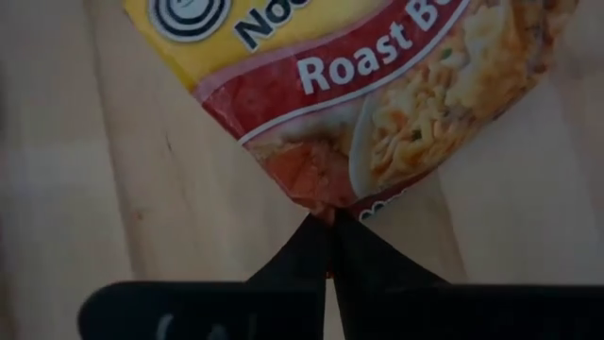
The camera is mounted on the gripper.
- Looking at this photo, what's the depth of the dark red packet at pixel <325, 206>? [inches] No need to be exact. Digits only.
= 4
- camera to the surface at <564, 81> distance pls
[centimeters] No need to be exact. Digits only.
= 11
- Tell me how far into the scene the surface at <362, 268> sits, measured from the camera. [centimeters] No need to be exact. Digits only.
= 7
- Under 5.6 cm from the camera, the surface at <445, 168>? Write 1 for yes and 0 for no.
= 0
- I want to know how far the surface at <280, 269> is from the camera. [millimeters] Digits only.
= 64
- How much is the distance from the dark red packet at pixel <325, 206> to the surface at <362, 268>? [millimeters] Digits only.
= 26
